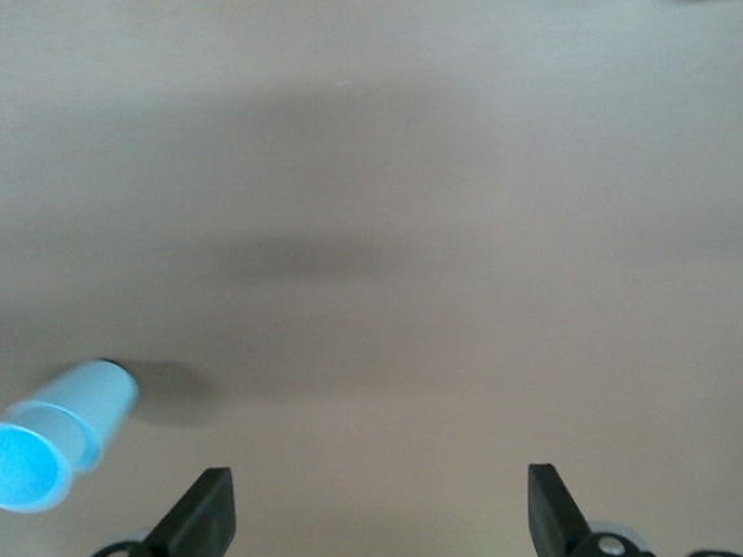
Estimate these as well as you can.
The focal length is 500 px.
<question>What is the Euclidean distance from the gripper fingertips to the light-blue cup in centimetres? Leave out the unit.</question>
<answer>35.1</answer>
